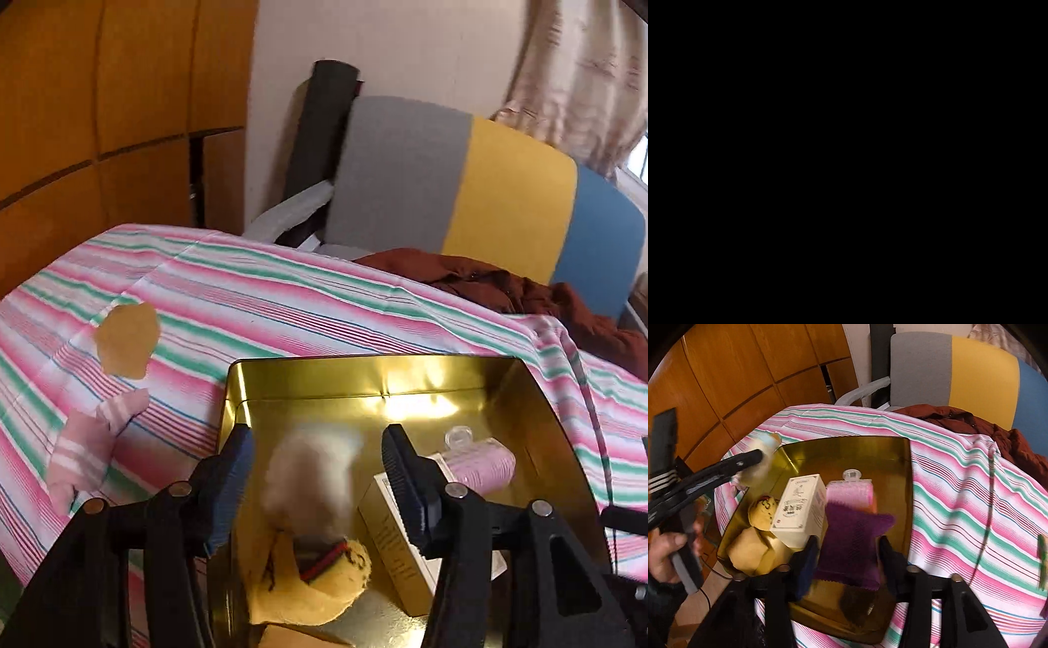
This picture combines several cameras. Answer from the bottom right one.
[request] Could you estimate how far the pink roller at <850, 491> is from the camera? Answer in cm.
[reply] About 21.1 centimeters
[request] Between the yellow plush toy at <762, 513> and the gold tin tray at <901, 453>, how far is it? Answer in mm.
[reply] About 247 millimeters
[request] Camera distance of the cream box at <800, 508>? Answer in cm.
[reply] About 18.4 centimeters
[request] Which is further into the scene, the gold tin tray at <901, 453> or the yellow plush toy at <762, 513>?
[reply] The gold tin tray
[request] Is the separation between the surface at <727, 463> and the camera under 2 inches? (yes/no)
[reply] No
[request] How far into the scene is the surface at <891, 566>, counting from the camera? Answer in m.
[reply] About 0.083 meters
